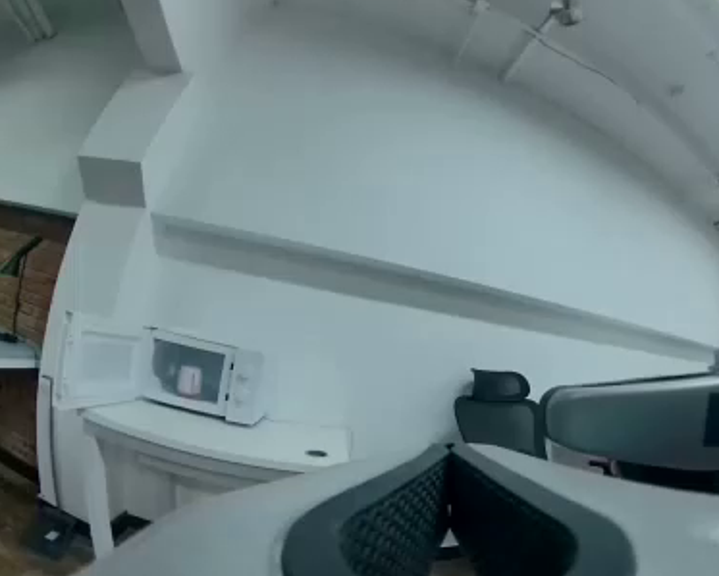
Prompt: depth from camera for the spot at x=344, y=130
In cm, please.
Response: 146.5 cm.

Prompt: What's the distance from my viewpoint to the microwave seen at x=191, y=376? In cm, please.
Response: That's 102.2 cm.

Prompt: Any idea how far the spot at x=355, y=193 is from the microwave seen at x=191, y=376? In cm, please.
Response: The distance is about 101.8 cm.

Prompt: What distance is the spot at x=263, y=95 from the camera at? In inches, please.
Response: Its depth is about 58.1 in.

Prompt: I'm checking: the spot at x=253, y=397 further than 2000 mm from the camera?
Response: No.

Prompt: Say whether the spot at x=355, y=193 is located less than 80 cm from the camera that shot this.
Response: No.

